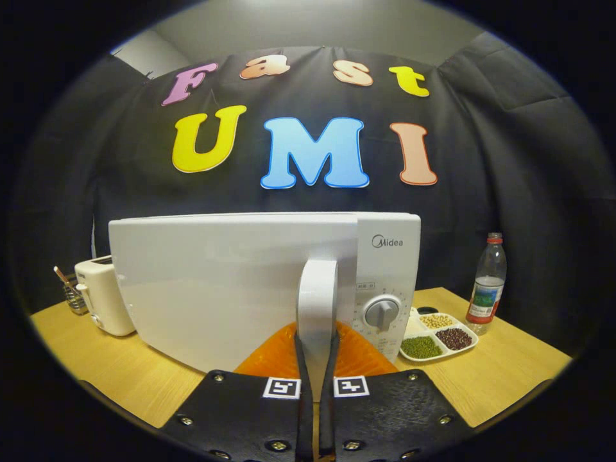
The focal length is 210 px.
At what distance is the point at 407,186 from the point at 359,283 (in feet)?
1.921

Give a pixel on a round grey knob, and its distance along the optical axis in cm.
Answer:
(383, 312), 18.3 cm

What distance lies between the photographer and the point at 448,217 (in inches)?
25.00

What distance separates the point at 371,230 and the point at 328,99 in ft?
2.438

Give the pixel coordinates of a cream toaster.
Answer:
(102, 295)

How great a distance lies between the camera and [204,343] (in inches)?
6.24

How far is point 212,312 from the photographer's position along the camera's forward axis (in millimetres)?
152

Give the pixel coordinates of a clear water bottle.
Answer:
(488, 285)

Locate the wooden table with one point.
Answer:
[497,378]

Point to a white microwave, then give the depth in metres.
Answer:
(208, 282), 0.151 metres

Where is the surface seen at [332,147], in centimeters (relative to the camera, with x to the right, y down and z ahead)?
(7.6, -31.6, 64.2)

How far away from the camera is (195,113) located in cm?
64.3

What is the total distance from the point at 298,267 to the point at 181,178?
719 millimetres

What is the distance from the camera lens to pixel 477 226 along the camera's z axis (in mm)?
611

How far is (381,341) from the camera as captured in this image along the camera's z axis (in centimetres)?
19.7

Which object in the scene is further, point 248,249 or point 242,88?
point 242,88

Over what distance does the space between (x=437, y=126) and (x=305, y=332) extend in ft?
3.151

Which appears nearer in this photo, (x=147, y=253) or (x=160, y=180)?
(x=147, y=253)

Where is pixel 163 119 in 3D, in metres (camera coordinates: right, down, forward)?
(-0.651, -0.582, 0.637)

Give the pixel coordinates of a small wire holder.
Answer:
(70, 295)

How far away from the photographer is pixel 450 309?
36.3 cm

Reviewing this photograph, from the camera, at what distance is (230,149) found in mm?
643

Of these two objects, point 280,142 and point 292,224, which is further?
point 280,142
